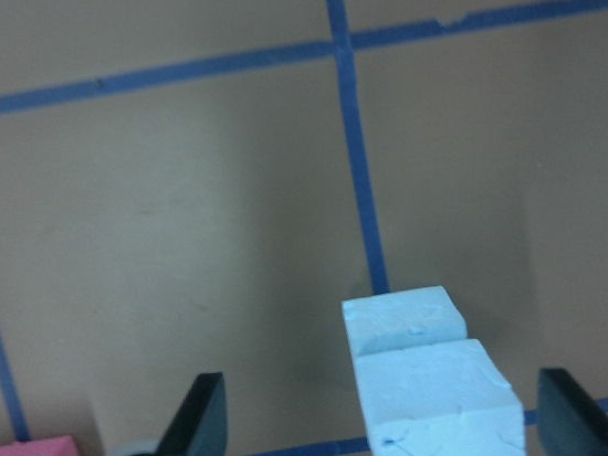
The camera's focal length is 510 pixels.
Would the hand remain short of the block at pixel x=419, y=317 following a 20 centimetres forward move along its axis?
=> No.
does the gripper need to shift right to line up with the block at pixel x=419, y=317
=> Yes.
